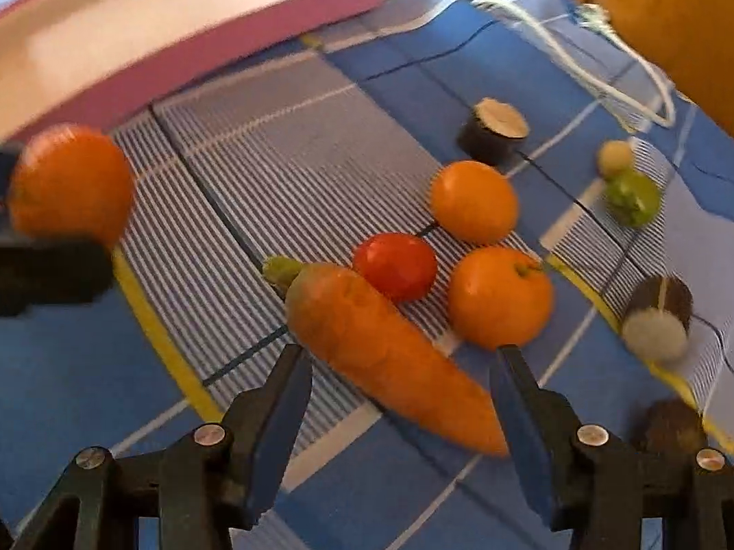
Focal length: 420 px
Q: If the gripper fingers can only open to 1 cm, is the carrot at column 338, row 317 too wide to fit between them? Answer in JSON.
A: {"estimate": true}
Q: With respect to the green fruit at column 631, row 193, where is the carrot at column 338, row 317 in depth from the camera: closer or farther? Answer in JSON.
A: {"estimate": "closer"}
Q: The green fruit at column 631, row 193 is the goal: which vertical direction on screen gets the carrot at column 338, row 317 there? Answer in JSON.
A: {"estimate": "up"}
